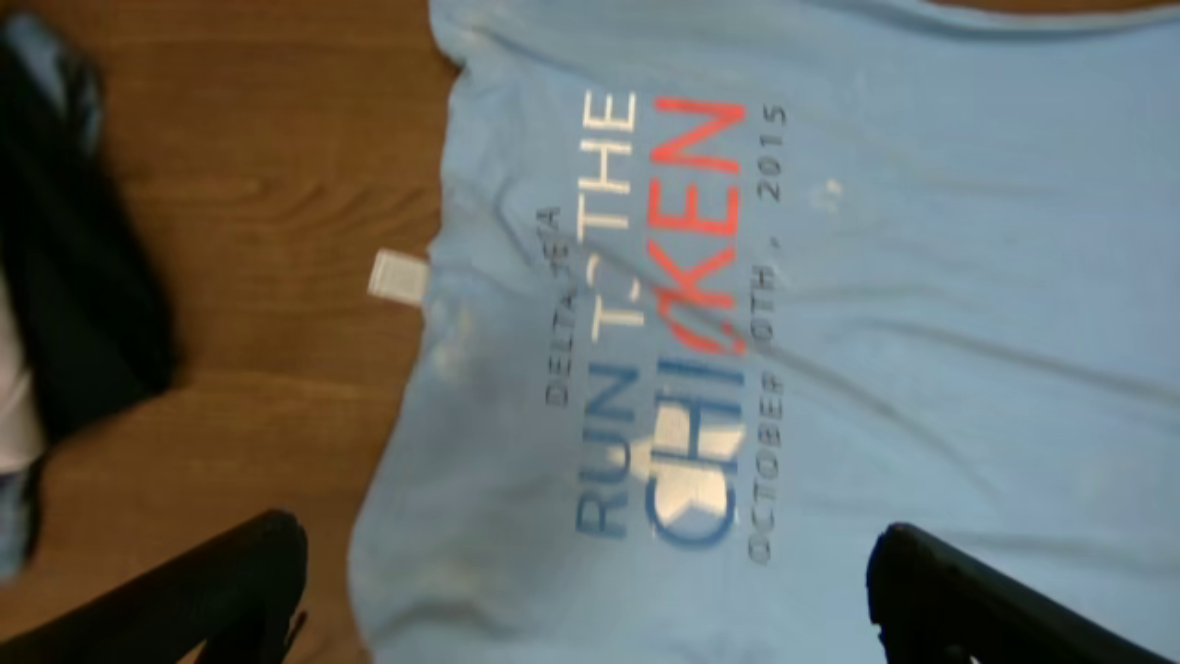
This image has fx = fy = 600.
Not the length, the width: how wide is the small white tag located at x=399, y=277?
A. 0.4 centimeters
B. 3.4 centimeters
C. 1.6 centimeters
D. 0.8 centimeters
B
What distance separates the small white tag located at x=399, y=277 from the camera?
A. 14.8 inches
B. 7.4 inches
A
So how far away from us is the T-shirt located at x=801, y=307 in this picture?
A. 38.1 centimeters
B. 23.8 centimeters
A
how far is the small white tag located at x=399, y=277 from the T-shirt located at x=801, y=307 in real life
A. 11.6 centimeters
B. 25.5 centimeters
B
